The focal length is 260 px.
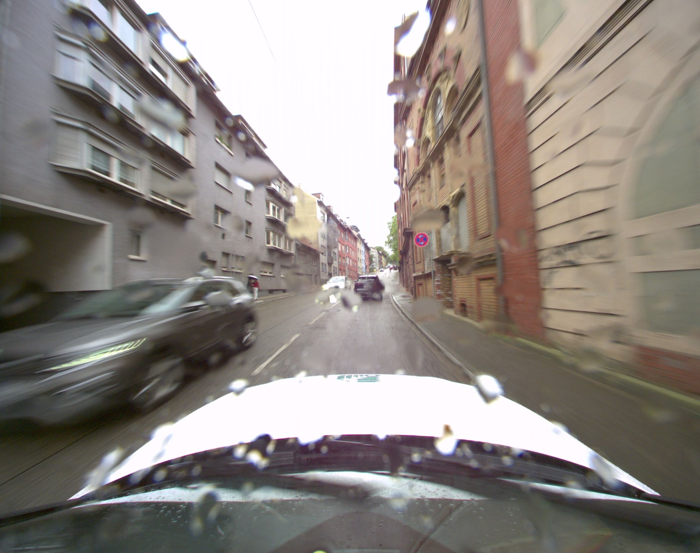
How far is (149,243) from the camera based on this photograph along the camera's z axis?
12.1m

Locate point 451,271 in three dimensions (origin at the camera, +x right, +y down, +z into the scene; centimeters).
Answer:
(332, -11, 897)

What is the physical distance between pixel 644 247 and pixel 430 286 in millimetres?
8208

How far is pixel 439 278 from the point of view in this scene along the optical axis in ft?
34.7

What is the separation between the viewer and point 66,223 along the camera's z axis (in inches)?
379

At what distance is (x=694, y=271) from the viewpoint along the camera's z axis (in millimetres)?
2763

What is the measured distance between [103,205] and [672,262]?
569 inches

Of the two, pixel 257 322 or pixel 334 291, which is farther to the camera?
pixel 334 291

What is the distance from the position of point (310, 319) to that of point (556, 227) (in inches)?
295

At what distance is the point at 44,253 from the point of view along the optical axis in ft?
31.6

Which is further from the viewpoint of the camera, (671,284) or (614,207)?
(614,207)

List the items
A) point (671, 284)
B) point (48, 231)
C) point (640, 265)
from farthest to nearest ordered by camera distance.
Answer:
point (48, 231), point (640, 265), point (671, 284)

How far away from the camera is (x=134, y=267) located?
1061 cm

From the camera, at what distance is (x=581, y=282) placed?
13.3 ft

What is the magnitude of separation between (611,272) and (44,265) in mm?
16079

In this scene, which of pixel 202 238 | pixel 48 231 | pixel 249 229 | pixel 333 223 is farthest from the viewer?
pixel 333 223

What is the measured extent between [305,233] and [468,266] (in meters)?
34.2

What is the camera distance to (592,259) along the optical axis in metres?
3.87

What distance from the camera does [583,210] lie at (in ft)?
13.1

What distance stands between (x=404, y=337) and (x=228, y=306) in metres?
4.10

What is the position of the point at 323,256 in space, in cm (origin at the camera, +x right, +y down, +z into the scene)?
(-498, -281, 4148)

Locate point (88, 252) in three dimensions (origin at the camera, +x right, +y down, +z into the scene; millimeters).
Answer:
(-9713, -821, 9545)

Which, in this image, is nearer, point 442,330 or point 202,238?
point 442,330
